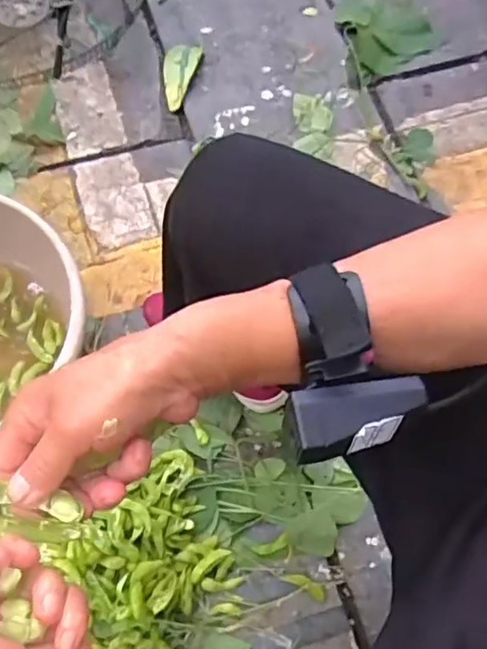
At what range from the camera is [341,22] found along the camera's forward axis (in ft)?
3.531

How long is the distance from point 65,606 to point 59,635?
13 millimetres

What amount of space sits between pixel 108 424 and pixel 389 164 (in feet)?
2.664

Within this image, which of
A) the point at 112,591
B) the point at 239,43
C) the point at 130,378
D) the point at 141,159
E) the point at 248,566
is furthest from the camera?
the point at 239,43

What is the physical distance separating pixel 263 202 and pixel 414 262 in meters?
0.117

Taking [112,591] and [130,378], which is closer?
[130,378]

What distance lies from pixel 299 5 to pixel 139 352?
101.1 centimetres

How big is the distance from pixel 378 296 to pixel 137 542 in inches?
18.82

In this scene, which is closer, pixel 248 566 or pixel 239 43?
pixel 248 566

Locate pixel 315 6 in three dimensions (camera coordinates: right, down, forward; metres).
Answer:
(0.122, -0.535, 1.105)

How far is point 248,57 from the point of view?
1038 mm

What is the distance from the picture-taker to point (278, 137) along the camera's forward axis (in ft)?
3.307

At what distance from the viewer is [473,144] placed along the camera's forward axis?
0.977 metres

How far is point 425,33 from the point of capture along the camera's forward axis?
3.571ft

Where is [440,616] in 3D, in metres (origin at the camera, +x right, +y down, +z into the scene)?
(0.113, 0.170, 0.318)

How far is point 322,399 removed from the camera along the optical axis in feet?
0.931

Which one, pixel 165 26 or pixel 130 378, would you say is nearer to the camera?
pixel 130 378

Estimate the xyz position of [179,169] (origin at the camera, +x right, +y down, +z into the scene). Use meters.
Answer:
(-0.101, -0.232, 0.958)

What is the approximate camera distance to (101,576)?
2.034 feet

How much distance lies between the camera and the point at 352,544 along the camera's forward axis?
0.712 metres

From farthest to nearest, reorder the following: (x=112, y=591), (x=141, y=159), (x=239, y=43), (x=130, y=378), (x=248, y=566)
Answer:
(x=239, y=43)
(x=141, y=159)
(x=248, y=566)
(x=112, y=591)
(x=130, y=378)

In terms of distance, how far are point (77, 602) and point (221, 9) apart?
106.4 centimetres

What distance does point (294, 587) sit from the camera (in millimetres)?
672
